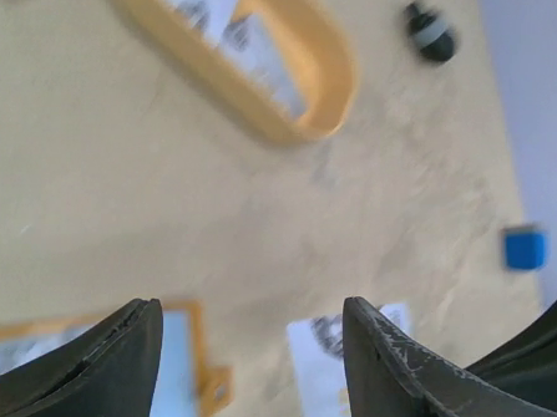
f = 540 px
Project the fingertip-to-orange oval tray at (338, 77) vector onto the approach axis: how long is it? ~28.5 cm
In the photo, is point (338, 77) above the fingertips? yes
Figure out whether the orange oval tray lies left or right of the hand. right
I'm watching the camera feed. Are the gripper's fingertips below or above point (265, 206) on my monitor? below
